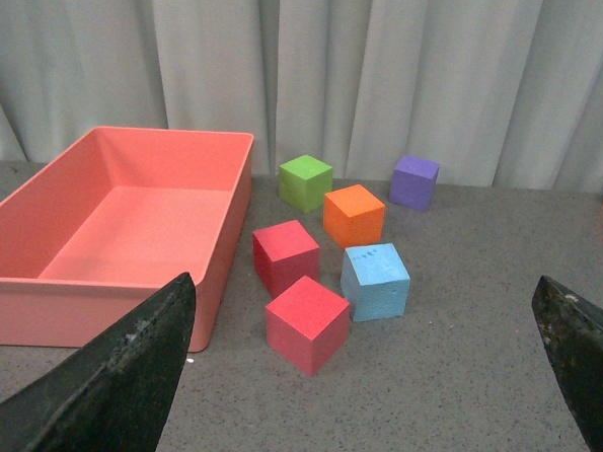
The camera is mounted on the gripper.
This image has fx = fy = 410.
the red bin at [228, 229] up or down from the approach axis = Down
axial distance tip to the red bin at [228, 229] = 31.5 cm
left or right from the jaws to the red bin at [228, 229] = Left
